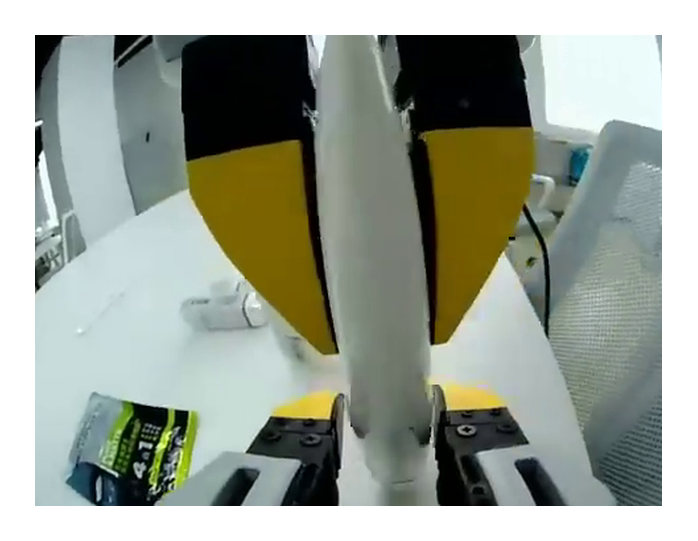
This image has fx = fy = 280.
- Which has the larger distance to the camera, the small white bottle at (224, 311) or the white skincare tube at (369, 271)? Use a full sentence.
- Of the small white bottle at (224, 311) and the white skincare tube at (369, 271), the camera is farther from the small white bottle.
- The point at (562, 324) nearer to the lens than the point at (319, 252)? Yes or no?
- no
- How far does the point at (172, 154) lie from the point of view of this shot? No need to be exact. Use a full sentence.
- From the lens, the point at (172, 154) is about 245 centimetres away.
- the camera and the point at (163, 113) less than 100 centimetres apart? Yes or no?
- no
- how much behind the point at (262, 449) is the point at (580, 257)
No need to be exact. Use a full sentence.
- The depth of the point at (580, 257) exceeds that of the point at (262, 449) by 13 centimetres.
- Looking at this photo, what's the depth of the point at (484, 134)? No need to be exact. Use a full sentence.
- The point at (484, 134) is at a depth of 4 centimetres.
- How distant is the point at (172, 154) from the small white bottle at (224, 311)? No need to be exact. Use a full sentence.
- The point at (172, 154) lies at a distance from the small white bottle at (224, 311) of about 314 centimetres.
